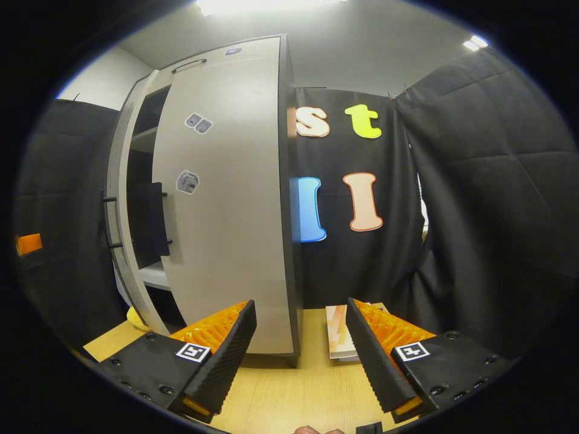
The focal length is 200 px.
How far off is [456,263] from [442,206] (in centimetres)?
30.0

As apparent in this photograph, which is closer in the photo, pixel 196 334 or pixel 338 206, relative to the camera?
pixel 196 334

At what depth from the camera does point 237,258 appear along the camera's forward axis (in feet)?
1.048

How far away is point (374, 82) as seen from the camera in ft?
3.308

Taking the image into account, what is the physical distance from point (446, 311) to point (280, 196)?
0.922 metres

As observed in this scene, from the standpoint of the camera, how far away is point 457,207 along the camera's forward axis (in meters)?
0.575

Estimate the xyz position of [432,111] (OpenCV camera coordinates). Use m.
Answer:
(0.679, -0.592, 0.599)

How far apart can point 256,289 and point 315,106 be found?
105.2 cm

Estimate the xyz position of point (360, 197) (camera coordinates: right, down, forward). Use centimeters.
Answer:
(34.3, -10.9, 87.1)

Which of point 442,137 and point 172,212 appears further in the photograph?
point 442,137

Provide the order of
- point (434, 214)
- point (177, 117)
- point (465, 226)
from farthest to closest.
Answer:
point (434, 214)
point (465, 226)
point (177, 117)

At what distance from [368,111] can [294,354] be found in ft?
4.390

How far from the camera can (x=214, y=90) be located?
27.3cm

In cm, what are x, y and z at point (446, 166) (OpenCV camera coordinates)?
(68.4, -26.0, 60.7)

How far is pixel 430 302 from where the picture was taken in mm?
686

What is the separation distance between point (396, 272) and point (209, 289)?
91.4 centimetres

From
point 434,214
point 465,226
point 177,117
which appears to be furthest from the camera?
point 434,214

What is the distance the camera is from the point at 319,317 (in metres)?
0.721

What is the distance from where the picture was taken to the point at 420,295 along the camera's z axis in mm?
757

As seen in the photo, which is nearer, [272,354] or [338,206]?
[272,354]

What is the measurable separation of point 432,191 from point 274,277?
869 millimetres

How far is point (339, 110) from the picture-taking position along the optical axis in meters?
0.917

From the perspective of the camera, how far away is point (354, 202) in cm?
86.7
